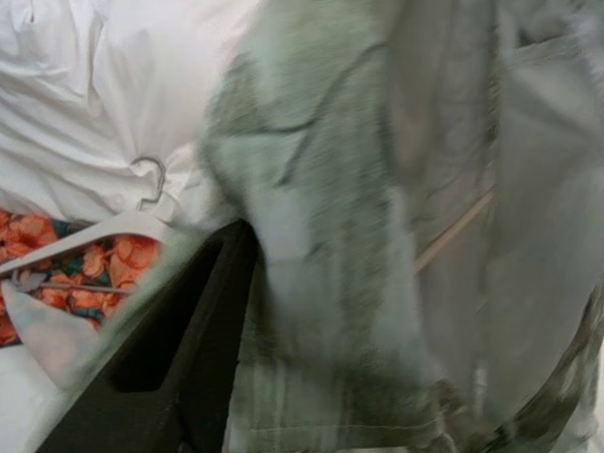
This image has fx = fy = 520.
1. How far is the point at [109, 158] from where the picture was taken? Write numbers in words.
thirty-seven inches
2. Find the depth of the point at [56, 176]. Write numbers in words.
thirty-eight inches
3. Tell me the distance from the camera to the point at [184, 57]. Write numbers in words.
thirty-five inches
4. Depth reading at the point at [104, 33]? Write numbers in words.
thirty-six inches
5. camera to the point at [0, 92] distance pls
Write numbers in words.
thirty-six inches
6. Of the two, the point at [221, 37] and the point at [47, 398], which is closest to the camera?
the point at [47, 398]
